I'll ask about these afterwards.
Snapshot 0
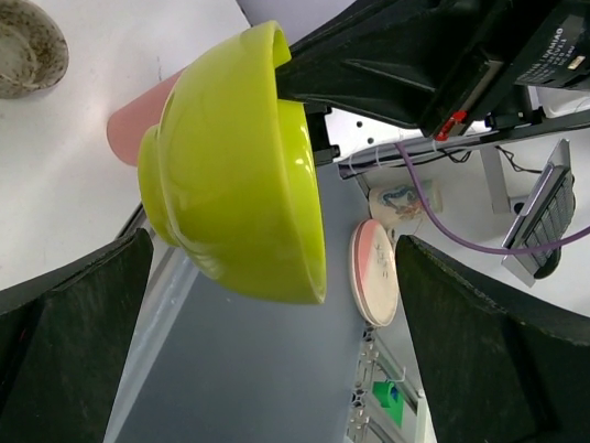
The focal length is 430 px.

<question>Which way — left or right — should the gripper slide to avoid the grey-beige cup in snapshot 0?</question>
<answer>Right.</answer>
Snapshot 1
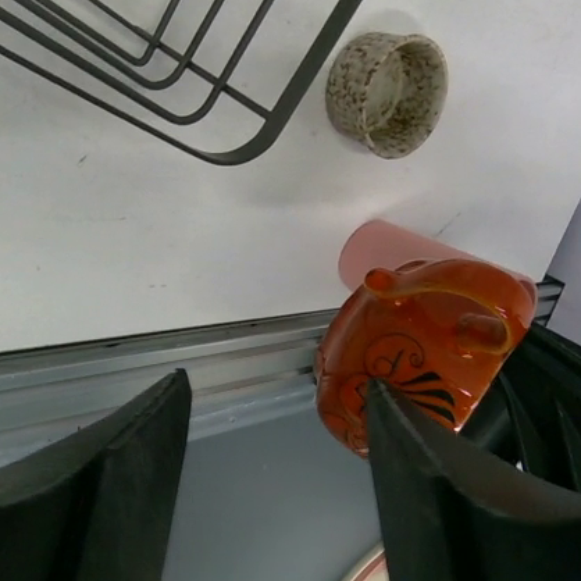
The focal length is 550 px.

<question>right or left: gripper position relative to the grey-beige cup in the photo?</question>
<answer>Left.</answer>
